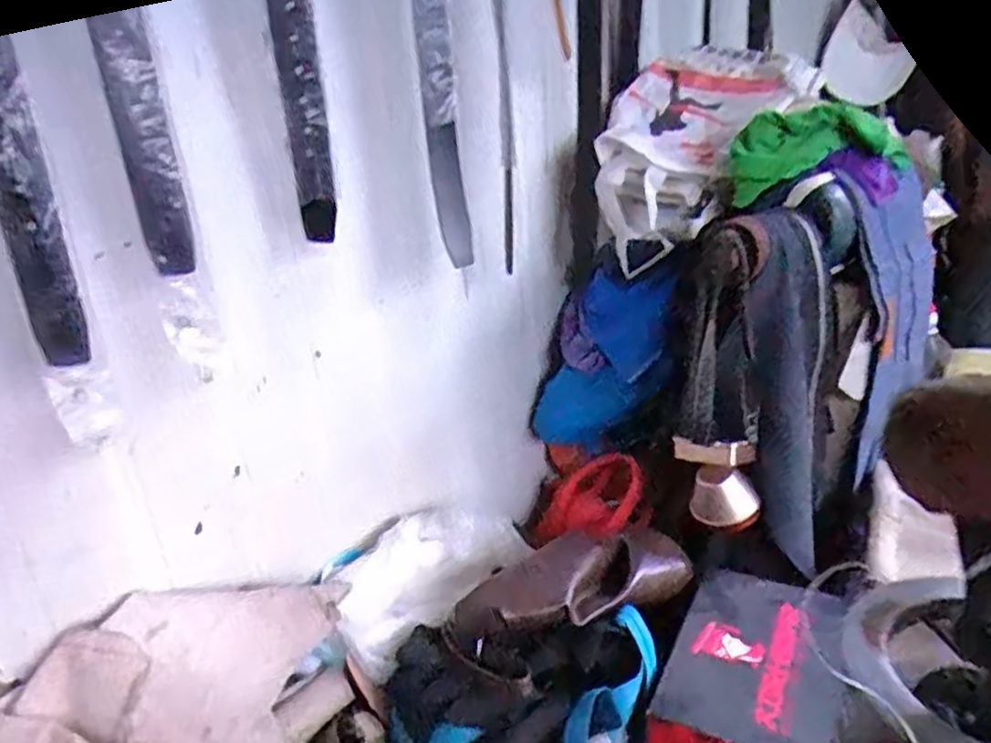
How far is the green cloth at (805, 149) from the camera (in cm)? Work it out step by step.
Edge pixels: (726, 177), (899, 136)
Physical span: about 18.8 cm
Span in the image = sqrt((899 - 726)^2 + (177 - 136)^2) = 178 px
Focal length: about 720 px
Depth = focal length * physical span / span in the image = 720 * 18.8 / 178 = 76.0 cm
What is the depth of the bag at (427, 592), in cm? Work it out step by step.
Edge pixels: (351, 655), (506, 517)
Physical span: about 21.3 cm
Span in the image = sqrt((506 - 351)^2 + (655 - 517)^2) = 208 px
Depth = focal length * physical span / span in the image = 720 * 21.3 / 208 = 73.7 cm
